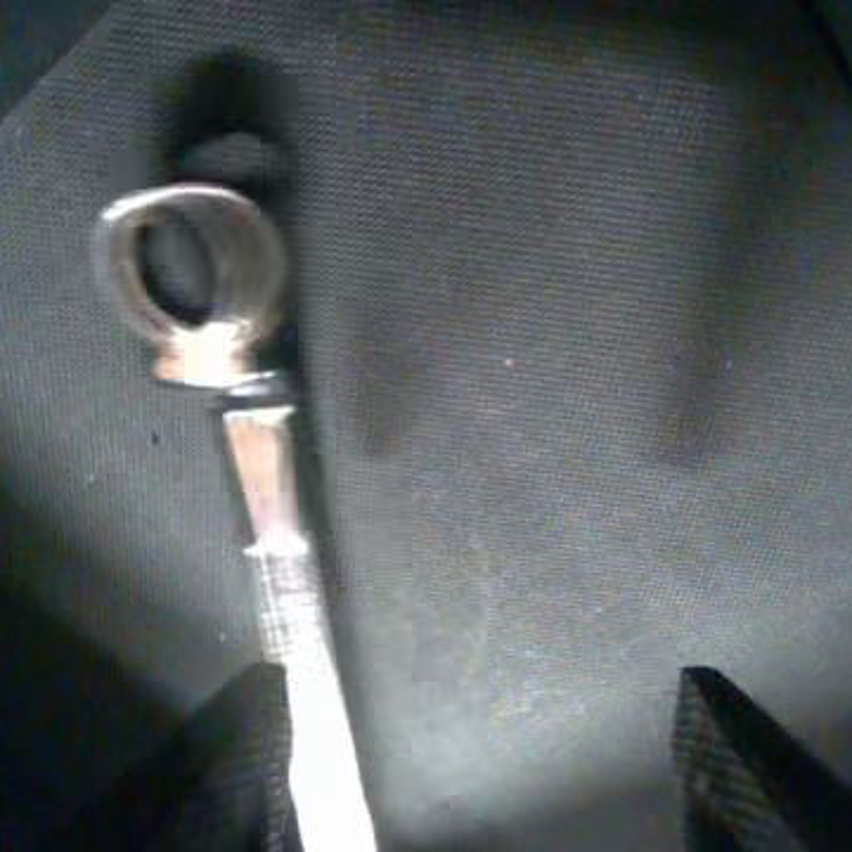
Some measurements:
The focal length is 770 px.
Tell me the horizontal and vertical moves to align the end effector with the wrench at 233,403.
Left 3.5 centimetres / up 2.9 centimetres.

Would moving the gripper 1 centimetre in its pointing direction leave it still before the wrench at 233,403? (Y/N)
Y.

